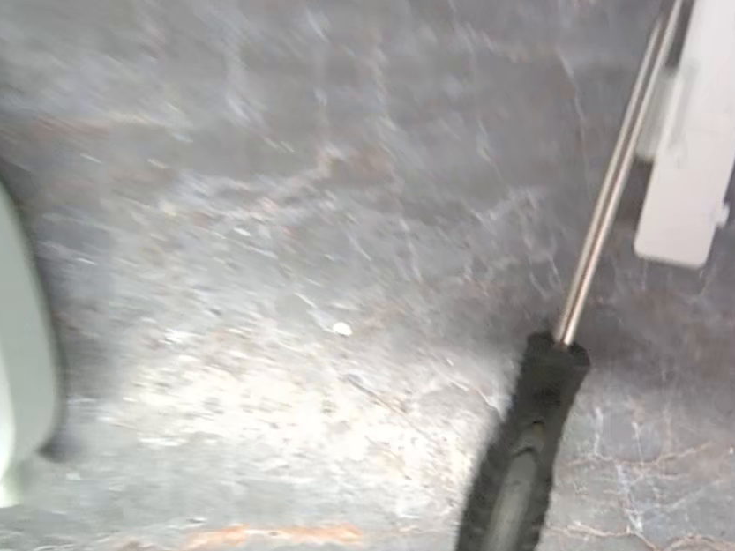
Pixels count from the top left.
From the viewpoint of this photo, the cover at (705, 113) is 12.6 centimeters away.
Of the two, the screwdriver at (506, 479) and the spot at pixel (81, 443), the farther is the spot at pixel (81, 443).
Looking at the spot at pixel (168, 499) and the spot at pixel (602, 503), the camera sits closer to the spot at pixel (602, 503).
In this image, the depth of the spot at pixel (470, 341) is roughly 14.8 centimeters.
The camera is separated from the spot at pixel (258, 218) by 15.5 centimeters.
From the lens, the spot at pixel (161, 49) is about 15.4 centimeters away.
distance from the screwdriver at (506, 479) to the spot at pixel (602, 503) is roughly 2.8 centimeters
